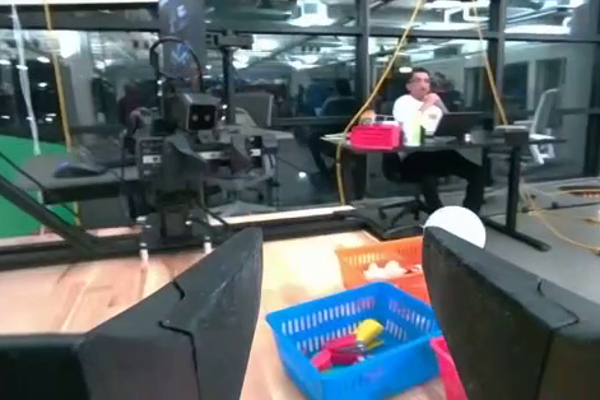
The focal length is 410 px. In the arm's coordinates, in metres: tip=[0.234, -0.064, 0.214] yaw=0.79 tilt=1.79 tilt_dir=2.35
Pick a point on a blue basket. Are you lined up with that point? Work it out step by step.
Blue basket: at (399, 364)
Where the gripper would land if lowered vertically: below the image
Gap right in the image ≈ 0.064 m
Gap up in the image ≈ 0.228 m
Image right, in the arm's axes = (cos(yaw), sin(yaw)) = (cos(0.79), sin(0.79)) = (0.704, 0.710)
Image up, in the arm's axes = (-sin(yaw), cos(yaw)) = (-0.710, 0.704)
Move = gap right × image right + gap up × image up = 0.064 × (0.704, 0.710) + 0.228 × (-0.710, 0.704) = (-0.117, 0.206) m
Goal = tip + move = (0.234, -0.064) + (-0.117, 0.206) = (0.117, 0.142) m
Length of the move = √((-0.117)² + 0.206²) = 0.237 m
Lined up (within 0.02 m)? 0.237 ≥ 0.02, so no
